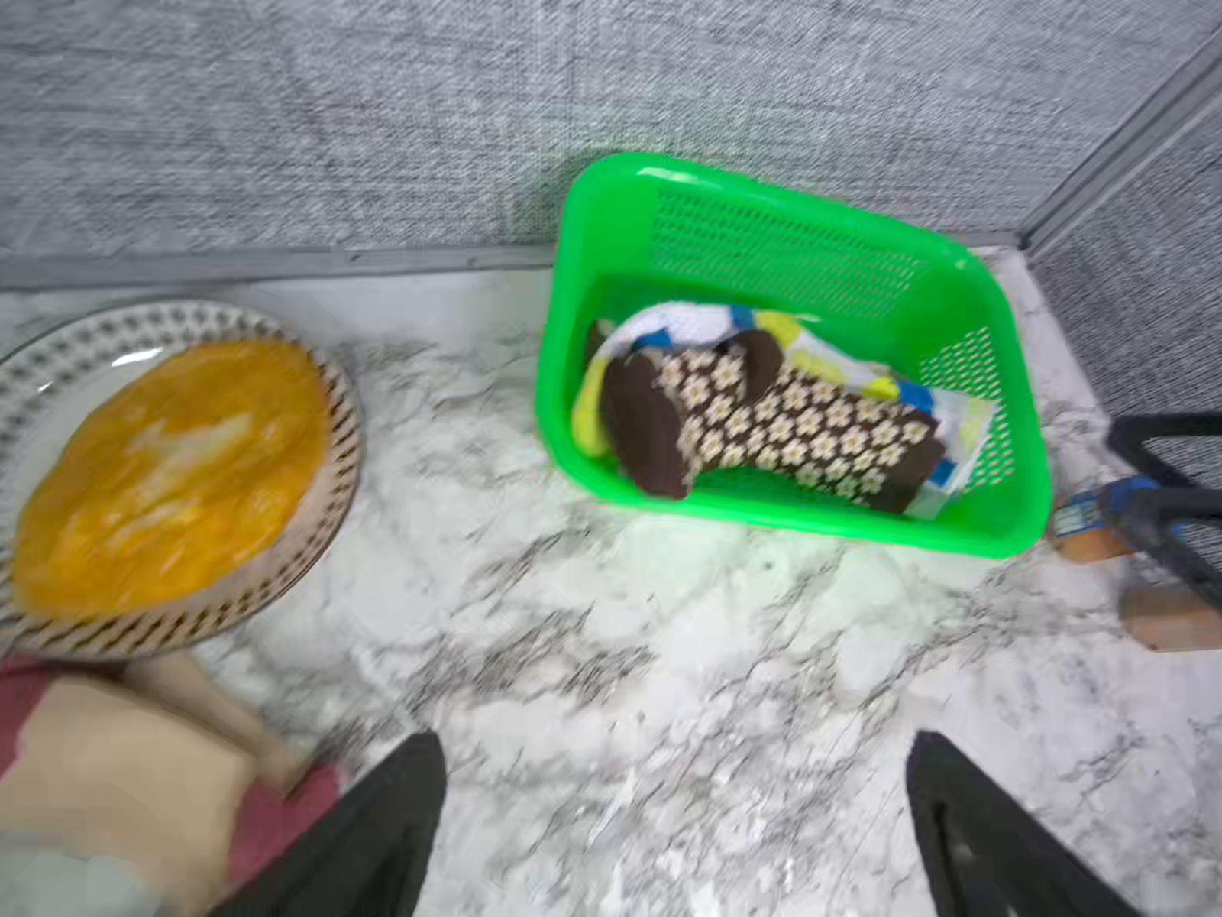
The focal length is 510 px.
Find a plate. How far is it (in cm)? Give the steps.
Pixel: (137, 332)
Opposite edges: (77, 320), (201, 640)
Size in the image = √((201 − 77)² + (640 − 320)²) = 343 px
True size ≈ 19.7 cm
Depth = focal length × true size / size in the image = 510 × 19.7 / 343 = 29.3 cm
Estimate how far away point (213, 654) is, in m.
0.30
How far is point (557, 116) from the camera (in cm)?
37.8
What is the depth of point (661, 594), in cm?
37.5
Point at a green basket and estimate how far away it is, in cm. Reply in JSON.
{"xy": [672, 231], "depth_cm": 42.3}
